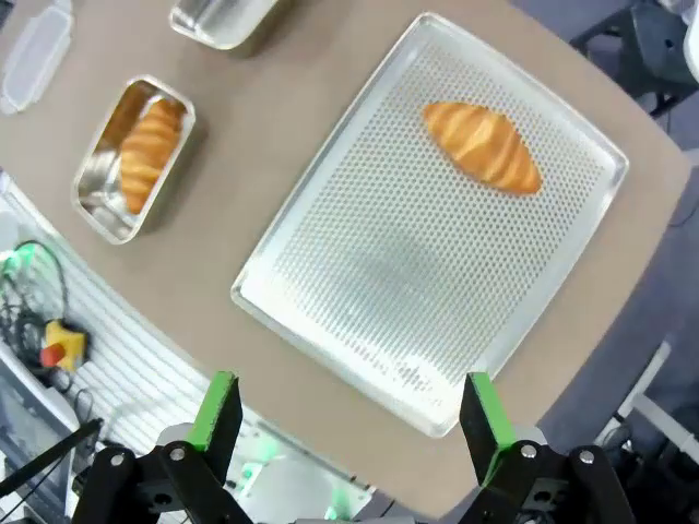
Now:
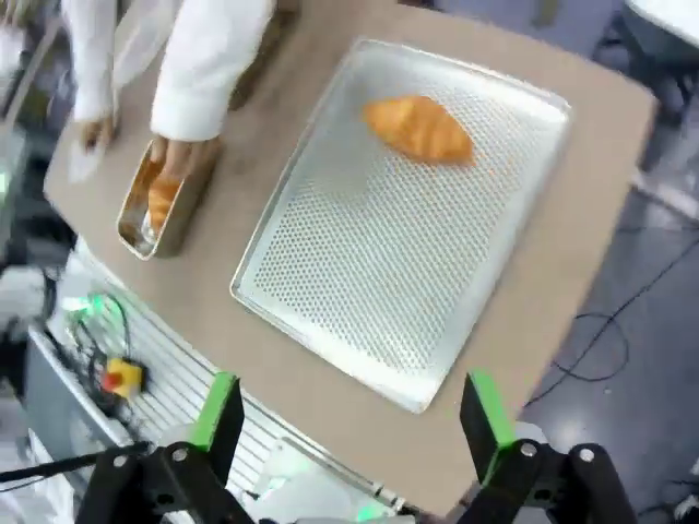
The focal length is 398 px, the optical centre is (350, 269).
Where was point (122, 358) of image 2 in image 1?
[60, 321]
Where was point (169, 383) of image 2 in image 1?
[116, 353]
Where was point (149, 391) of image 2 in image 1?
[91, 360]
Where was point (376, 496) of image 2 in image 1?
[351, 481]
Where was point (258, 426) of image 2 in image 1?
hidden
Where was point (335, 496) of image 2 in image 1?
[319, 481]
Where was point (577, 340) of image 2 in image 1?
hidden
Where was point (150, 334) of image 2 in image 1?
[93, 296]
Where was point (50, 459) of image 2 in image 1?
out of view
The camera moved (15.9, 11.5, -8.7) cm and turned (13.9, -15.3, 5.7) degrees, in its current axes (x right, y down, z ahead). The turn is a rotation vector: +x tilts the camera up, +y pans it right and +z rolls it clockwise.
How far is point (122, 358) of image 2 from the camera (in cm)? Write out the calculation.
Match in image 1: (60, 321)
Lens distortion: too large to triangulate
Depth ≈ 81.3 cm
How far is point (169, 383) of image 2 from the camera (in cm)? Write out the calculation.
Match in image 1: (116, 353)
Lens distortion: too large to triangulate
Depth ≈ 77.1 cm
